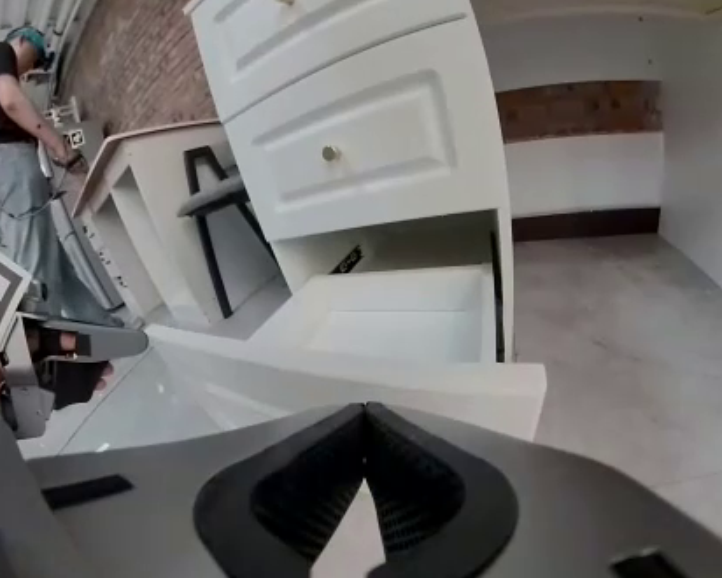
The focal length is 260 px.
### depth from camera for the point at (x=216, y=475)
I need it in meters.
0.055 m

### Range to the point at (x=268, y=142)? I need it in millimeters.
353 mm

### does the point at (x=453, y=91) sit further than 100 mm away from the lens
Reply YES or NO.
YES

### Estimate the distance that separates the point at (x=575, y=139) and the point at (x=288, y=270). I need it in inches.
35.6 in

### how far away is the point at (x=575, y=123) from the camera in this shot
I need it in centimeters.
57.5 cm

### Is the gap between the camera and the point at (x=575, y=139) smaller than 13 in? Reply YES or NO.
NO

